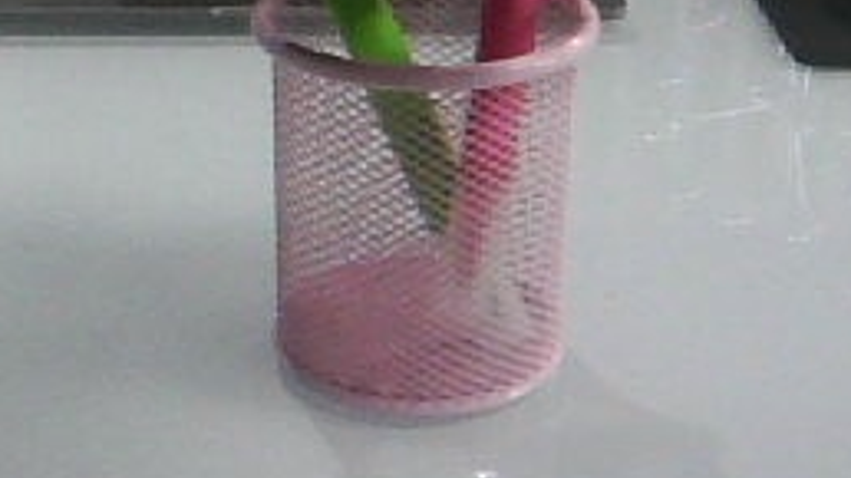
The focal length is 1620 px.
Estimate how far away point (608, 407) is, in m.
0.43
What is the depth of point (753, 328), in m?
0.47
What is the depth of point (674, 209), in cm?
54.4
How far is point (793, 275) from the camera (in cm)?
50.0
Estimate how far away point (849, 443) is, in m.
0.42
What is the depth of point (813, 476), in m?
0.41
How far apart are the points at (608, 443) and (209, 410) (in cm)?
10.6
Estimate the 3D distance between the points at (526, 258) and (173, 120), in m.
0.24
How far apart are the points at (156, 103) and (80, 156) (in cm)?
5.5
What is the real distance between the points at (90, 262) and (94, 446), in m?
0.11
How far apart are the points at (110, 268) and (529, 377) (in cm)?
14.9
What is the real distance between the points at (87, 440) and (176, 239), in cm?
11.9
